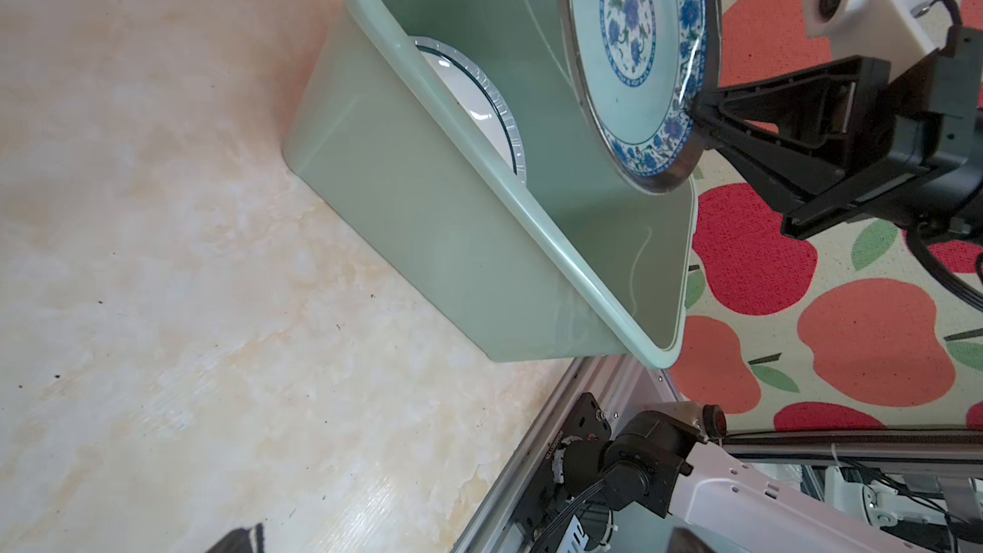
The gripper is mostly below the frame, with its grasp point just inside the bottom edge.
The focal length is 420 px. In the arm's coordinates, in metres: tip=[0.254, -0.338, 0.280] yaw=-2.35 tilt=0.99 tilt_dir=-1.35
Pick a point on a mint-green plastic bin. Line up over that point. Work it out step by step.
Mint-green plastic bin: at (551, 264)
Where the gripper would land: (221, 486)
Gap right in the image ≈ 0.149 m
Gap up in the image ≈ 0.133 m
Image right, in the arm's axes = (cos(yaw), sin(yaw)) = (cos(-2.35), sin(-2.35)) = (-0.703, -0.711)
Image up, in the arm's axes = (-sin(yaw), cos(yaw)) = (0.711, -0.703)
Move = gap right × image right + gap up × image up = 0.149 × (-0.703, -0.711) + 0.133 × (0.711, -0.703) = (-0.010, -0.199) m
Target = tip + move = (0.254, -0.338) + (-0.010, -0.199) = (0.244, -0.537) m
Length of the move = √((-0.010)² + (-0.199)²) = 0.199 m
Lined up before moving (within 0.02 m)? 0.199 ≥ 0.02, so no
